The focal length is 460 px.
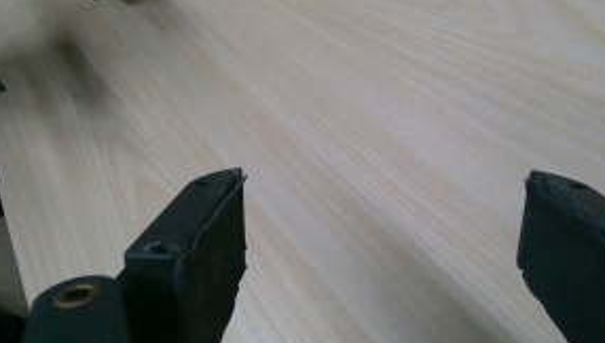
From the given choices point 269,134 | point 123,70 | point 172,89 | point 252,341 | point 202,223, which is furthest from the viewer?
point 123,70

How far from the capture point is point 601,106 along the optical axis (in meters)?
0.15

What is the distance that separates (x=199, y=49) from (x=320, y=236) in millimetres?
149

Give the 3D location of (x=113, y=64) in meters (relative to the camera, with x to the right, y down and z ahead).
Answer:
(-0.118, -0.067, 0.298)

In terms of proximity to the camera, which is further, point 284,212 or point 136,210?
point 136,210

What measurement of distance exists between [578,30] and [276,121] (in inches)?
5.16

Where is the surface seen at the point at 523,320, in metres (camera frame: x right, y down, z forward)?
(0.064, 0.043, 0.129)

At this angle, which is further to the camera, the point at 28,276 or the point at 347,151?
the point at 28,276

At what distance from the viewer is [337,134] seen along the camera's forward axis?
0.636 feet

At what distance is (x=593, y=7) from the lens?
0.571 feet

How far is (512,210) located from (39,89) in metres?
0.30

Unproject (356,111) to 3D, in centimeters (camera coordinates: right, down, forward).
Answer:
(2.3, -2.6, 19.7)

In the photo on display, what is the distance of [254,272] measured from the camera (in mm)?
176

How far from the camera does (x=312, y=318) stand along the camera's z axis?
157 mm

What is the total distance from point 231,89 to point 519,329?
171mm

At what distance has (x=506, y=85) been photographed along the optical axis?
0.17 meters

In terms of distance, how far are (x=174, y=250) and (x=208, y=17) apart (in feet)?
0.79

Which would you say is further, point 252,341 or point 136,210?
point 136,210

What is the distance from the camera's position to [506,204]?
0.15 meters

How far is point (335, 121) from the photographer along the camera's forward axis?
0.20m

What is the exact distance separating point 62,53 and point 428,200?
287 millimetres

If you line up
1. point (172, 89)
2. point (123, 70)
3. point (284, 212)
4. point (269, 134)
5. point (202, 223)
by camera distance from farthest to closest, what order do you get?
point (123, 70) > point (172, 89) > point (269, 134) > point (284, 212) > point (202, 223)

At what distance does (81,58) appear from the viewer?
0.32 m
